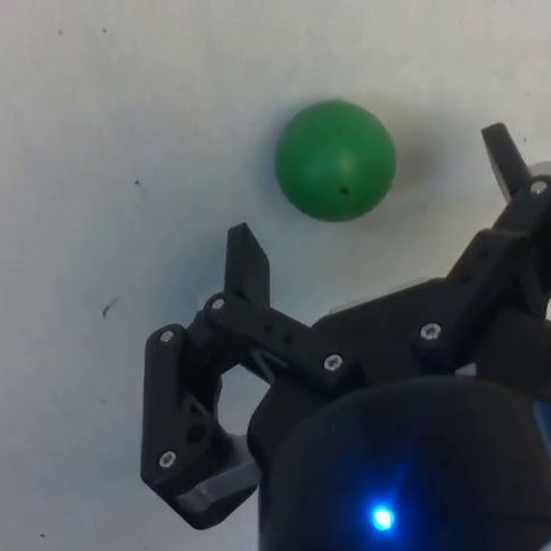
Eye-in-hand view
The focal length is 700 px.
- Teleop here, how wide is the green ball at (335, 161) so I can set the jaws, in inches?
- Around 1.7 inches, I'd say.
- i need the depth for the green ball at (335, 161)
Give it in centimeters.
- That's 24.1 centimeters.
